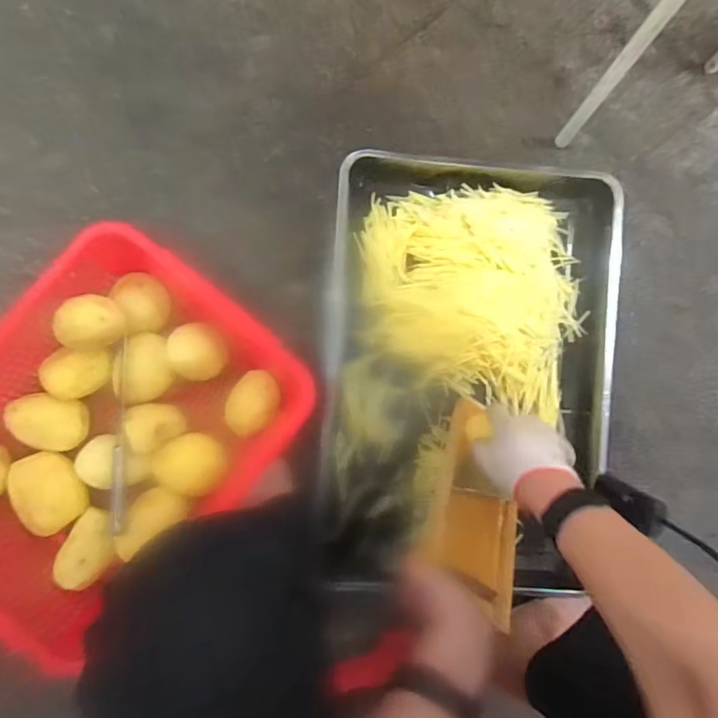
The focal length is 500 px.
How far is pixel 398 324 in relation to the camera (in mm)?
665

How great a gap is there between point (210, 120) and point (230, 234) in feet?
0.520

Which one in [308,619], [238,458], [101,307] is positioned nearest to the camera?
[308,619]

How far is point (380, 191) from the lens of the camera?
0.681m

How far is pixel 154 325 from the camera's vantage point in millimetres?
597

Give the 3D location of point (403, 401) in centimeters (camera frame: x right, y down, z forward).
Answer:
(6.0, 5.8, 67.7)

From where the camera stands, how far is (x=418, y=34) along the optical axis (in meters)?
0.713

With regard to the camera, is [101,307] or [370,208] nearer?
[101,307]

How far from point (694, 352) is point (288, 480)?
1.957 feet

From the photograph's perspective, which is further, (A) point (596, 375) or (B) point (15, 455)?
(A) point (596, 375)

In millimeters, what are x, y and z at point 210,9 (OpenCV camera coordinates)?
(-204, -479, 689)

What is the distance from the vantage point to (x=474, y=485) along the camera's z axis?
0.589 meters

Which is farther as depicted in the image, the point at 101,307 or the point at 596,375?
the point at 596,375

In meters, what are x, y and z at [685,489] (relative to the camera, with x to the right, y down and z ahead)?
(0.470, 0.188, 0.723)

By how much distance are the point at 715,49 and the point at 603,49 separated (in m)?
0.156

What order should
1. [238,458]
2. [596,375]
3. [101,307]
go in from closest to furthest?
[101,307] → [238,458] → [596,375]

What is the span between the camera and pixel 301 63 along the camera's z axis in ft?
2.272

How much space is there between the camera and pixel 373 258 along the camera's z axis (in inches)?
26.28

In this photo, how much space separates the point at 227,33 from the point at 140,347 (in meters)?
0.452

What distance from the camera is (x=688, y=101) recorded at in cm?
72.4

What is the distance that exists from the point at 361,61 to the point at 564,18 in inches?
12.02

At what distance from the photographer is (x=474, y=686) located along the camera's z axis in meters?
0.372

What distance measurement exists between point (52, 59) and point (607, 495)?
818 mm
